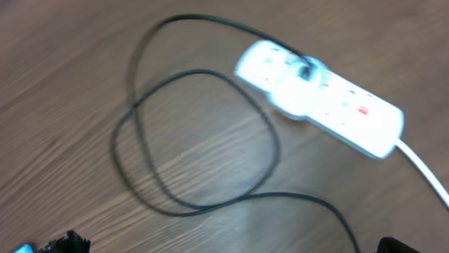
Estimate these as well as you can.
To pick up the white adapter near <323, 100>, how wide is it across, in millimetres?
66 mm
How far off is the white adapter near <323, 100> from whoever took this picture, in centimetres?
35.1 cm
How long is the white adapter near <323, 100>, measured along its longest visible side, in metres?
0.212 m
